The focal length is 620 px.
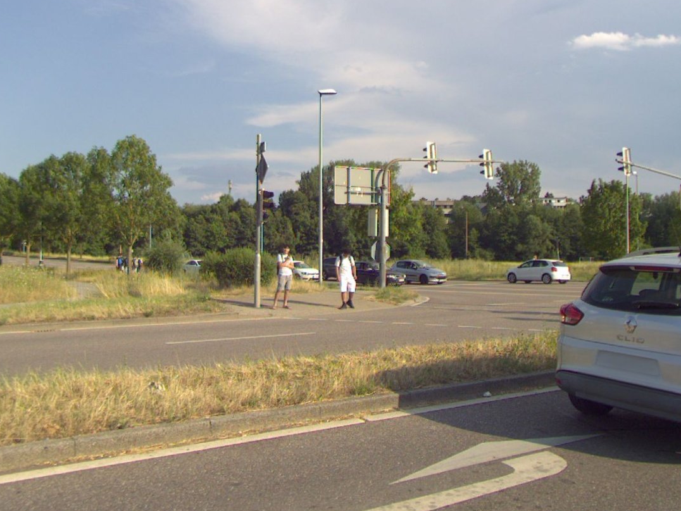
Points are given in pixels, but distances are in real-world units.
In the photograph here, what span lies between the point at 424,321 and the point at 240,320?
3.85 meters

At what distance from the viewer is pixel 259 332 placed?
11108 mm

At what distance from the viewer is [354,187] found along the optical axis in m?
26.3

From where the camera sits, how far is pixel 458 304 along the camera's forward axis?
17620 mm

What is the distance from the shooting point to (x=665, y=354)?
4.29 m

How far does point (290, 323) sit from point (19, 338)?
16.5ft

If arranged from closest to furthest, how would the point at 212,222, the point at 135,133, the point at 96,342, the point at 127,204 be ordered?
the point at 96,342 → the point at 127,204 → the point at 135,133 → the point at 212,222

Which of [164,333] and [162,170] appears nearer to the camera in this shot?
[164,333]

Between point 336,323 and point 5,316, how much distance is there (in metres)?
6.58

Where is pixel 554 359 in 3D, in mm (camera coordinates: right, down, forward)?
(1587, 747, 4897)

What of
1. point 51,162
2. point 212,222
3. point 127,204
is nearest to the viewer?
point 127,204

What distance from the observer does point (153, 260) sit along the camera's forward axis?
33.2 m

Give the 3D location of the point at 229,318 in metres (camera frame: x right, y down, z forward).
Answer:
(-2.48, 1.33, 13.67)

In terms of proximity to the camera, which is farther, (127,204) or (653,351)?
(127,204)

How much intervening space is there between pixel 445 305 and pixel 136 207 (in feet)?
75.8

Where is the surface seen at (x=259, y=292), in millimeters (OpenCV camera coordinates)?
(-2468, 1084, 18734)

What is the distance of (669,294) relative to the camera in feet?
16.3

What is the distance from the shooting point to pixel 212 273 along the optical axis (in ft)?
78.8

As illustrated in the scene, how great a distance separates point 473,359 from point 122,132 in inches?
1361

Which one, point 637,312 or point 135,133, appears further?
point 135,133

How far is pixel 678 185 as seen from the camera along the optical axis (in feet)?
121

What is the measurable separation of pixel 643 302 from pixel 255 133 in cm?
1342

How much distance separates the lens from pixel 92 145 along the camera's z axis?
119 ft
